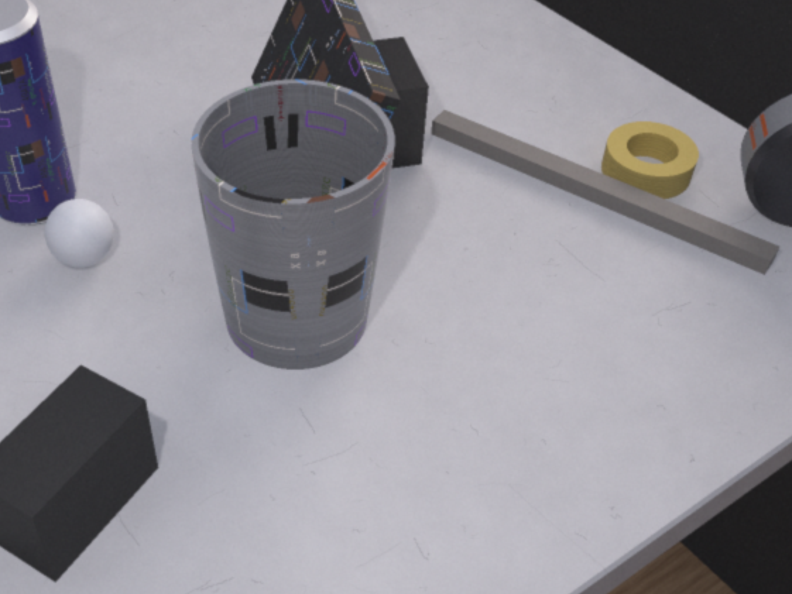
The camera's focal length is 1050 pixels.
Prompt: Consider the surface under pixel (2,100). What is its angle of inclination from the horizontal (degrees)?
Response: Around 90°.

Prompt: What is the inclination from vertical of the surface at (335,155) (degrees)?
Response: Around 4°.

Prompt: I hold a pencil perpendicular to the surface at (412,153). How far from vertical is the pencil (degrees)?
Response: Around 90°.

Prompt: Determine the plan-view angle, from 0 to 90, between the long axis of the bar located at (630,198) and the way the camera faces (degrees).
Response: Around 60°.

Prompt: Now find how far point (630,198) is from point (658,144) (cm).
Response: Around 6.1 centimeters.

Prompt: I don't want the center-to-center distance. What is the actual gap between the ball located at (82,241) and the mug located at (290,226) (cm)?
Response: Around 7.4 centimeters.

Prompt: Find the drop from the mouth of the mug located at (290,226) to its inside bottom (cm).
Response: Around 11.7 centimeters.

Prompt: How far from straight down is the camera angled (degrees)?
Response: Around 45°.

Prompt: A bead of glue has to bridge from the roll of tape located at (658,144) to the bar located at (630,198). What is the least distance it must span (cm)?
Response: Around 0.5 centimeters.

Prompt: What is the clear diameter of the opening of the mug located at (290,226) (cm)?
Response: Around 9.1 centimeters.

